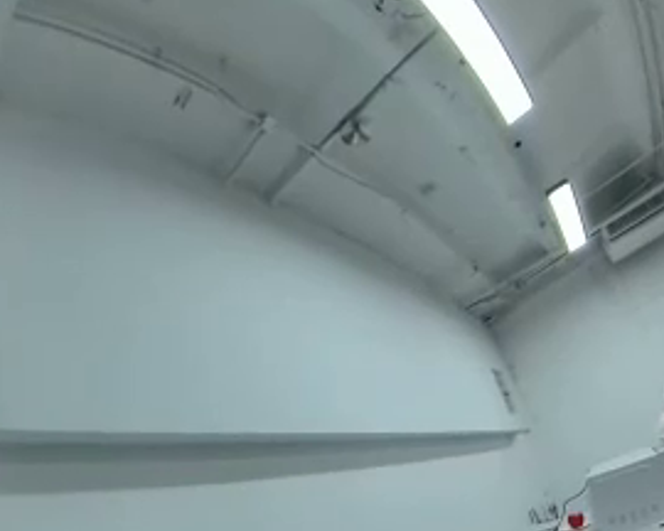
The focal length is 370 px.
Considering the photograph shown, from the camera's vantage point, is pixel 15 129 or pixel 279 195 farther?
pixel 279 195

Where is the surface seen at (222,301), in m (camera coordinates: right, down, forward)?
(-0.450, 0.135, 1.524)

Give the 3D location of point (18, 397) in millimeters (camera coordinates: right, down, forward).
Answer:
(-796, 285, 689)

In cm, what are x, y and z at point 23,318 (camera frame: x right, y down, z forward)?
(-87.5, 9.0, 84.1)

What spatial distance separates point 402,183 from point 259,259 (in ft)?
4.70

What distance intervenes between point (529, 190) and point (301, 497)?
3216mm

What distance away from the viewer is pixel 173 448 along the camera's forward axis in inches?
42.13

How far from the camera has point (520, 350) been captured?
4.59 meters

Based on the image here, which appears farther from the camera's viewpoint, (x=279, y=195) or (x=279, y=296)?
(x=279, y=195)

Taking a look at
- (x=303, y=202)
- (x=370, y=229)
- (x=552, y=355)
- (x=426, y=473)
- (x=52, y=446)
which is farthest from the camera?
(x=552, y=355)

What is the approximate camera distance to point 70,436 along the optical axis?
75.6 centimetres

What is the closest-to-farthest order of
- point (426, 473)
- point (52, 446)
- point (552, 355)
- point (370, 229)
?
point (52, 446)
point (426, 473)
point (370, 229)
point (552, 355)

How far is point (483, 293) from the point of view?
171.60 inches

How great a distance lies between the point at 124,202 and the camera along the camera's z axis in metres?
1.49

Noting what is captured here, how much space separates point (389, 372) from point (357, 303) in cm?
48.4

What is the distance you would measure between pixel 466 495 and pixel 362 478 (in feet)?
4.05

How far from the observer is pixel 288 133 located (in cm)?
218.7

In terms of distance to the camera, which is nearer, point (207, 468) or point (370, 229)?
point (207, 468)

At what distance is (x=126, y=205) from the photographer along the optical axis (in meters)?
1.49

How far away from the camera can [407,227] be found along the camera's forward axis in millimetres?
3170

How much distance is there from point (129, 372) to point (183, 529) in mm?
558

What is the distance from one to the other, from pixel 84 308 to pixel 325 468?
125.0cm

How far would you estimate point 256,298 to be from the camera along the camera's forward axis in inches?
67.14
